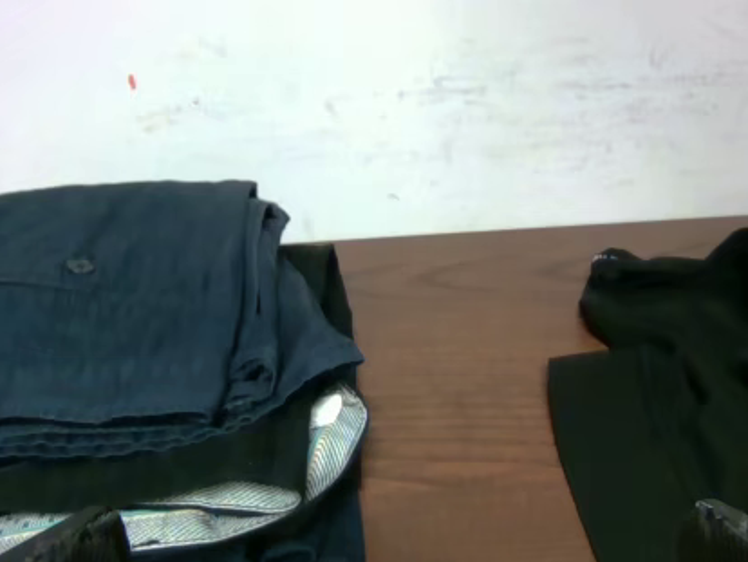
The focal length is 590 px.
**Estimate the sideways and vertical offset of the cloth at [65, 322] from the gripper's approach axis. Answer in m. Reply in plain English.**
Aligning the claw with the cloth at [65, 322] in the gripper frame takes 0.171 m to the left and 0.056 m down.

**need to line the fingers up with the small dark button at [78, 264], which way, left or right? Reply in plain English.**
With respect to the fingers, the small dark button at [78, 264] is located on the left.

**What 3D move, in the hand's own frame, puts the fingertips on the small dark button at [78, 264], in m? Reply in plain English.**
Measured from the fingertips in the gripper's own frame, the small dark button at [78, 264] lies 0.180 m to the left, 0.039 m down and 0.232 m forward.

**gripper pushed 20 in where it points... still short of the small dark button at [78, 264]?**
Nope

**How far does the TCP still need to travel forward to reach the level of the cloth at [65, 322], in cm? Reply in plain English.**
Along where the gripper points, the separation between its tips and the cloth at [65, 322] is 19.4 cm.

